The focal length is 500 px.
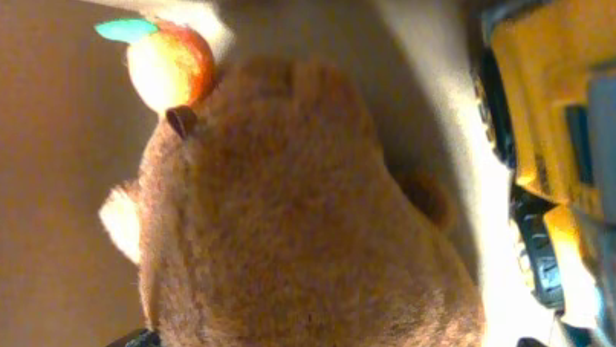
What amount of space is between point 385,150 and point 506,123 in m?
0.046

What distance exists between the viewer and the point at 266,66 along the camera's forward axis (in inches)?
4.76

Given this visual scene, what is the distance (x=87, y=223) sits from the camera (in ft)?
0.406

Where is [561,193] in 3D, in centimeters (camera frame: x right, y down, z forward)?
(5.6, 0.4, 10.6)

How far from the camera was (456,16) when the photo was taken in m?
0.147

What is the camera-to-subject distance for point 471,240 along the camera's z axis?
0.523 ft

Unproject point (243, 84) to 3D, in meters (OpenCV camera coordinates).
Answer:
(-0.015, -0.020, 0.116)

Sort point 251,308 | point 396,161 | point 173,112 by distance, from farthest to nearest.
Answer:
1. point 396,161
2. point 173,112
3. point 251,308

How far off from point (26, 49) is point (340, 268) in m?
0.080

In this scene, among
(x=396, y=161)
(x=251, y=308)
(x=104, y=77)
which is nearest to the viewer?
(x=251, y=308)

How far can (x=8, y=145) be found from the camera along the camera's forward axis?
4.01 inches

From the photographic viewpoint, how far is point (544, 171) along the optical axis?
0.356ft

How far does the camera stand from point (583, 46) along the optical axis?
100 mm

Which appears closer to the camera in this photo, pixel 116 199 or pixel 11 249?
pixel 11 249

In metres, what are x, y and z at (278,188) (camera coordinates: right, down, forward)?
(-0.006, 0.003, 0.099)

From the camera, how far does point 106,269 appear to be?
130 millimetres

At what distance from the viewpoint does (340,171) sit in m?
0.105

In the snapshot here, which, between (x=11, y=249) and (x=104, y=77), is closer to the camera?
(x=11, y=249)

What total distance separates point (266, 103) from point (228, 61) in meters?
0.058

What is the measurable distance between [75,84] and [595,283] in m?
0.127

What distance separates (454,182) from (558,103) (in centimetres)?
5.9

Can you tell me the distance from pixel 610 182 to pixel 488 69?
53mm

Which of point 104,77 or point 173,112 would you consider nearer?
point 173,112
